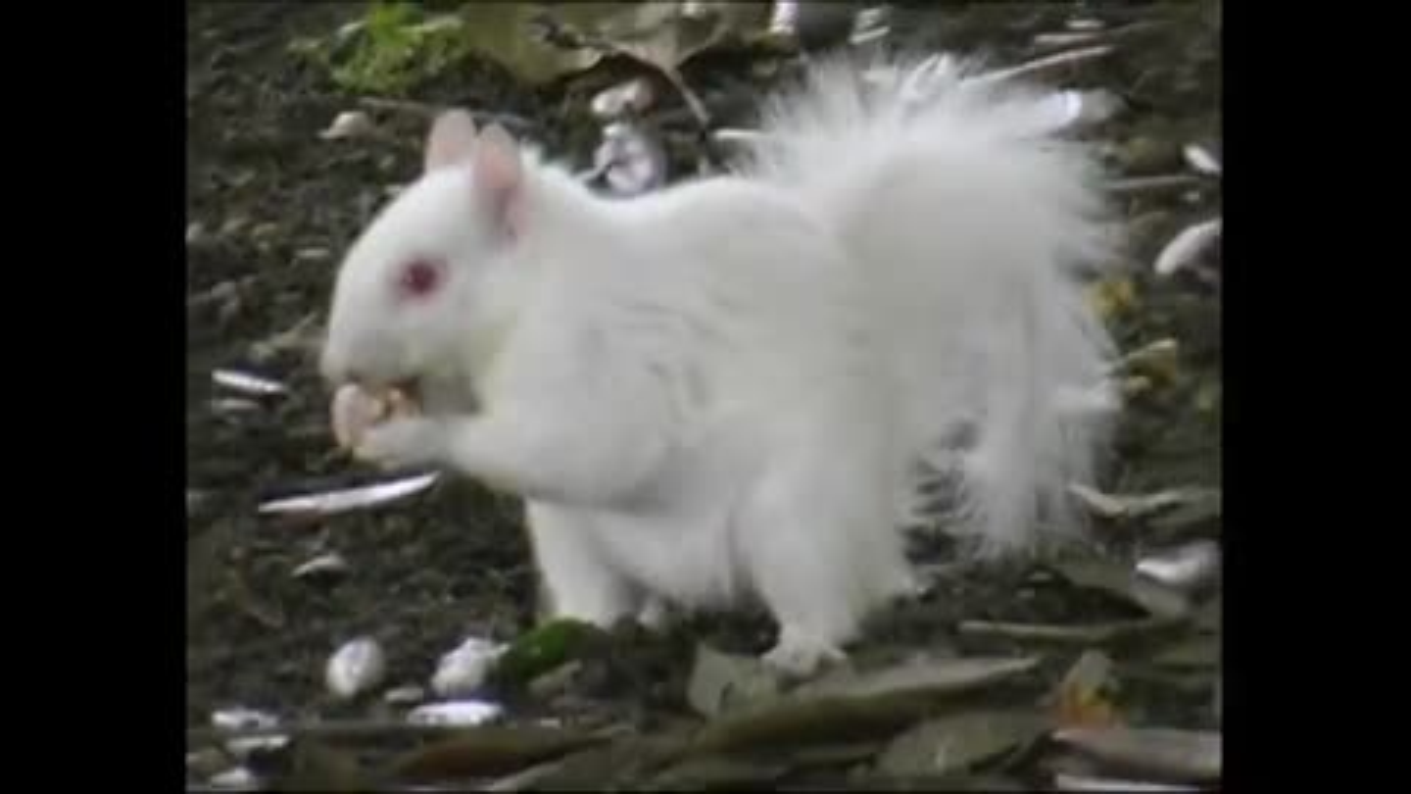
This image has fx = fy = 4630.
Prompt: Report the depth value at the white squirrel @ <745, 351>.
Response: ~4.5 feet

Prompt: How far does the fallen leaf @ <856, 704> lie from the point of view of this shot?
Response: ~4.5 feet

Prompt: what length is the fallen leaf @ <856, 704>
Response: ~0.3 feet

